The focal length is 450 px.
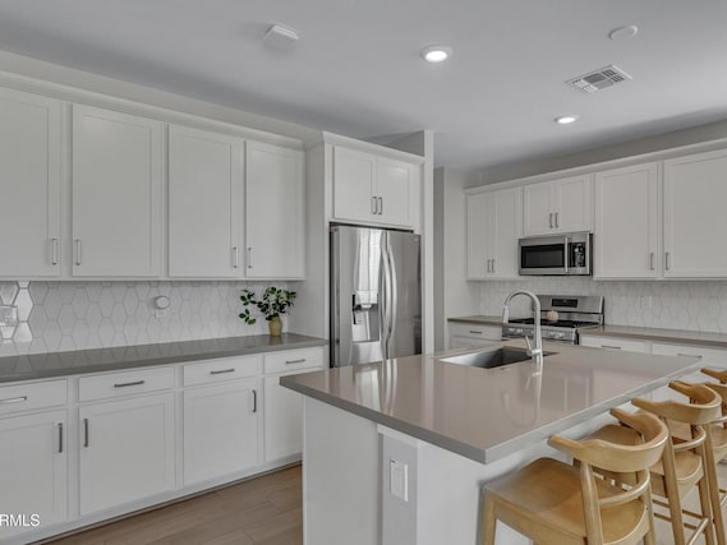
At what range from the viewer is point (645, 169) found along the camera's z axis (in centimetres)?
387

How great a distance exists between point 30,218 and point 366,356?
235 centimetres

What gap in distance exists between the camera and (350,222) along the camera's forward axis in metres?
3.58

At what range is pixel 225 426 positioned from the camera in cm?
291

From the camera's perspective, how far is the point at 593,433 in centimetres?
218

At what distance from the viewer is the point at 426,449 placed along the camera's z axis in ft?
4.64

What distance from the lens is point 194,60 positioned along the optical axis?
104 inches

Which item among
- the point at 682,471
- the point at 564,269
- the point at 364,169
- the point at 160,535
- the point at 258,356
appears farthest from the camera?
the point at 564,269

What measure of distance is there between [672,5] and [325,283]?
255cm

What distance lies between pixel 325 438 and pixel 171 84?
251 centimetres

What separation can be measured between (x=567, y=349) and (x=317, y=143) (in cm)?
230

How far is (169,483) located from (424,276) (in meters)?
2.46

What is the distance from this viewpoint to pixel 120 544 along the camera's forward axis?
2.32 metres

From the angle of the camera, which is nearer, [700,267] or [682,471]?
[682,471]

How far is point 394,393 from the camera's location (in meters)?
1.71

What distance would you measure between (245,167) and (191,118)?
49 cm

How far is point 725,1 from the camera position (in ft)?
6.94

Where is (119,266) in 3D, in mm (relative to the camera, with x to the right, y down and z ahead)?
(-1499, -39, 2733)

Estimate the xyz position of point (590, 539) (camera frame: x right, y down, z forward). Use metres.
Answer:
(0.64, 0.75, 1.26)

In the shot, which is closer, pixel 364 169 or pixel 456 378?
pixel 456 378

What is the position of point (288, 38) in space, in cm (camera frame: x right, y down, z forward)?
(-40, -125, 240)

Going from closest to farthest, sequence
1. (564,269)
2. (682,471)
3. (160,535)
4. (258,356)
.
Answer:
(682,471) → (160,535) → (258,356) → (564,269)

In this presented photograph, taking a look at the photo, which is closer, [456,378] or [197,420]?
[456,378]
